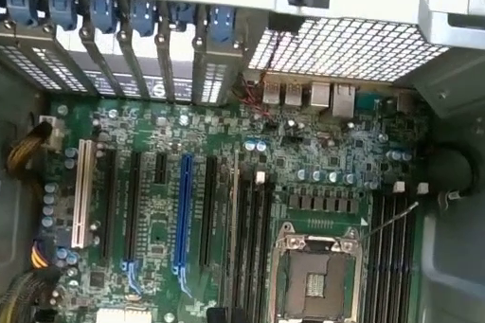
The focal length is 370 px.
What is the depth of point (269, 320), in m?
0.311
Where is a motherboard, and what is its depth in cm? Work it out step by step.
Location: (182, 210)
Edge pixels: (39, 238), (416, 233)
Apparent size = √((416 − 39)² + (238 − 233)²) = 377 px
Physical size ≈ 31.7 cm
Depth = focal length × physical size ÷ apparent size = 370 × 31.7 ÷ 377 = 31.1 cm
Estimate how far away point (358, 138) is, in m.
0.316
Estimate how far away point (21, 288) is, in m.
0.227
